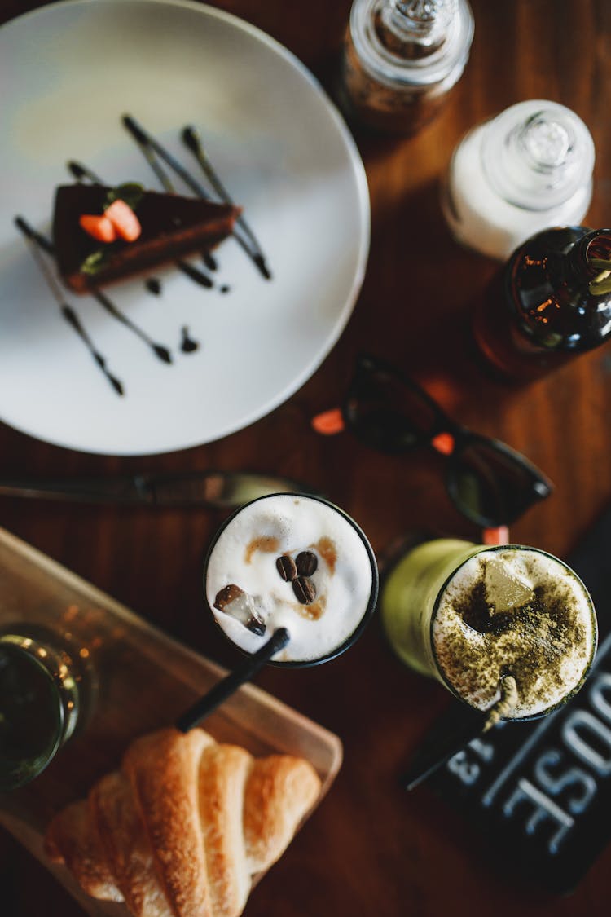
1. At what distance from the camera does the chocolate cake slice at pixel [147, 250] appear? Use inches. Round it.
around 21 inches
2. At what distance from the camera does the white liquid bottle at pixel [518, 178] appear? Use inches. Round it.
around 18 inches
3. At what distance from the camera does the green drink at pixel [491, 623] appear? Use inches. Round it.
around 16 inches
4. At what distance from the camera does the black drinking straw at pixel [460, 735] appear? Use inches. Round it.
around 16 inches
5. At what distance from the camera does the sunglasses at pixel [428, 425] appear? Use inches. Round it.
around 21 inches
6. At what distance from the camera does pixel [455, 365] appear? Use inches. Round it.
around 21 inches
